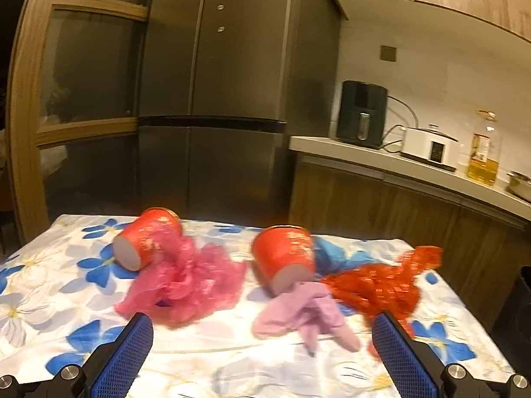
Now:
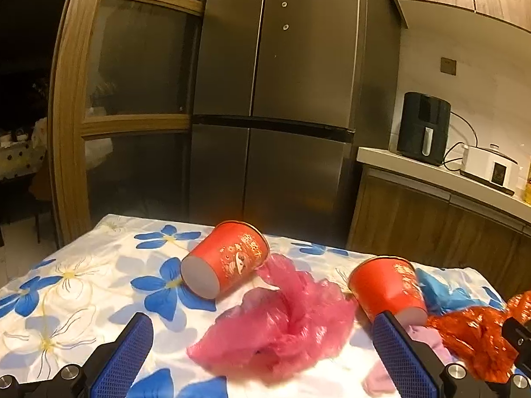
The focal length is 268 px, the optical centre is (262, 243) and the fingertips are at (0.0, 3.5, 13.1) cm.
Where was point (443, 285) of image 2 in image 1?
[340, 248]
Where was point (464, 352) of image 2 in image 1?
[360, 306]
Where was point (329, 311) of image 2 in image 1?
[216, 268]
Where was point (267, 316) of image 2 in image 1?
[158, 269]
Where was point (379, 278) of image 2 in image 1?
[271, 243]
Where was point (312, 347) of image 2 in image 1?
[201, 295]
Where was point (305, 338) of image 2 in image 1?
[189, 285]
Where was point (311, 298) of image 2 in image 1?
[189, 253]
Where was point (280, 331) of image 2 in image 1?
[169, 280]
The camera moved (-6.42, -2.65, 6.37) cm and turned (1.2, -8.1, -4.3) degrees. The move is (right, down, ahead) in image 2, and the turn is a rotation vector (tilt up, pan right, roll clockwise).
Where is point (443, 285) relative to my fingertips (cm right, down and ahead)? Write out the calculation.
Match in image 1: (340, 248)
Lens distortion: too large to triangulate
Depth by eye ≈ 25.1 cm
Right of the camera ≈ 20.7 cm
Down from the camera ≈ 4.8 cm
Offset = (right, down, depth) - fingertips = (20.7, 4.8, 25.1) - (0.0, 3.5, 13.1) = (20.7, 1.3, 12.0) cm
Between the fingers? no
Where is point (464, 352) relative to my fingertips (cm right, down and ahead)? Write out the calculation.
Match in image 1: (360, 306)
Lens distortion: too large to triangulate
Depth by eye ≈ 19.8 cm
Right of the camera ≈ 20.7 cm
Down from the camera ≈ 11.2 cm
Offset = (right, down, depth) - fingertips = (20.7, 11.2, 19.8) - (0.0, 3.5, 13.1) = (20.7, 7.7, 6.7) cm
Between the fingers? no
